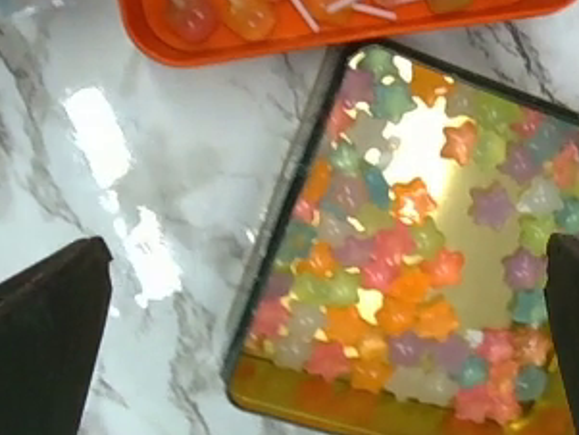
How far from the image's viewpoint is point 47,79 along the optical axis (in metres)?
0.342

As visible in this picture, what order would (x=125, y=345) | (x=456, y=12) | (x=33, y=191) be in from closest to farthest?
(x=456, y=12) < (x=33, y=191) < (x=125, y=345)

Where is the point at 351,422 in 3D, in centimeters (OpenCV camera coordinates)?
(2.9, 9.5, 36.0)

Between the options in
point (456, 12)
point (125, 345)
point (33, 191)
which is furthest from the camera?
point (125, 345)

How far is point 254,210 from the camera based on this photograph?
0.367 meters

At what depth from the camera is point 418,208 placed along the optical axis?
358 mm

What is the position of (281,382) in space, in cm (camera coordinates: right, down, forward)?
(-0.3, 7.8, 36.9)

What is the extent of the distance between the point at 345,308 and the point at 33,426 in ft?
0.866

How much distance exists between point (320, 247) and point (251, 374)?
67 millimetres

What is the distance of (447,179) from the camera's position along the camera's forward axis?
35.7 centimetres

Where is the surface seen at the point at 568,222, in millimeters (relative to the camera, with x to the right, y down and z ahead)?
(138, 3, 366)

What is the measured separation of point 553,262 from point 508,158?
0.728ft

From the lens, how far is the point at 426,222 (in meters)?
0.361

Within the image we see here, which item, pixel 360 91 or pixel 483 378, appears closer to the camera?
pixel 360 91

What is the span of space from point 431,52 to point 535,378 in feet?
0.590

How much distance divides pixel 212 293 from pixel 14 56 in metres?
0.143

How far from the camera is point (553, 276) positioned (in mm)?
142

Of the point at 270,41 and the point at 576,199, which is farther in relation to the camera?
the point at 576,199

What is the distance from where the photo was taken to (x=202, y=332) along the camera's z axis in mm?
387

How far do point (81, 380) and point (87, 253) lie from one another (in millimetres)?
22

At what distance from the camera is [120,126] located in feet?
1.150

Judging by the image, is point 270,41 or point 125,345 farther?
point 125,345

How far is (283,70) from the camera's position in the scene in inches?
13.56
